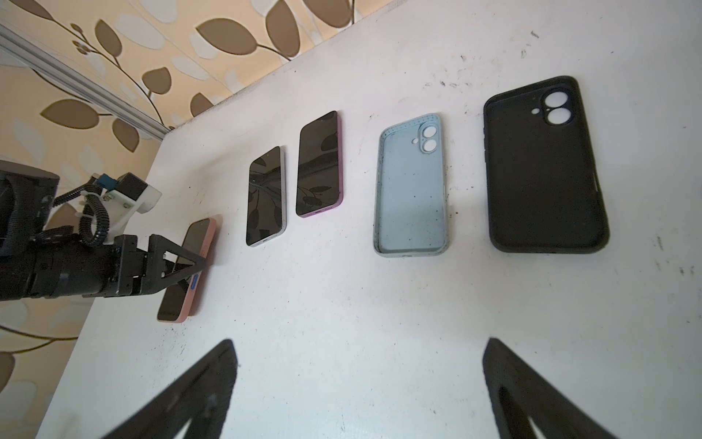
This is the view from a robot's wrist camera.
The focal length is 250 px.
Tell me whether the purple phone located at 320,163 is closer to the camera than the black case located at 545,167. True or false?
false
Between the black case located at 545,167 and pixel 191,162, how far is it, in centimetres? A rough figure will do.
66 cm
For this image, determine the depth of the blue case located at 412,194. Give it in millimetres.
261 mm
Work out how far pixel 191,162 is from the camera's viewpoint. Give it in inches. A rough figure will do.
22 in
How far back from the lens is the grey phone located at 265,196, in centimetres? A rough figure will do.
37 cm
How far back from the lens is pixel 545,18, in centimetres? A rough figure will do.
26 cm
